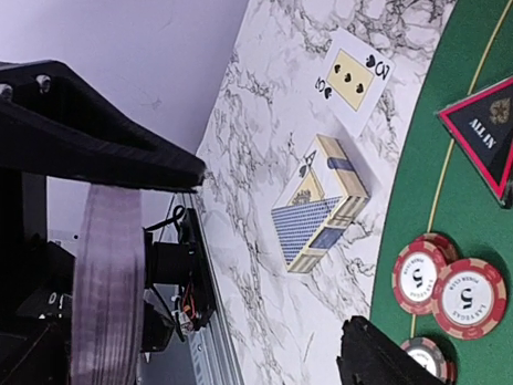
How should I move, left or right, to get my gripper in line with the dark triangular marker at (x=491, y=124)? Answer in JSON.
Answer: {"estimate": "right"}
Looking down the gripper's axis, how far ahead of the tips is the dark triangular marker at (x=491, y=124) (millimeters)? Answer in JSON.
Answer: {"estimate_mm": 73}
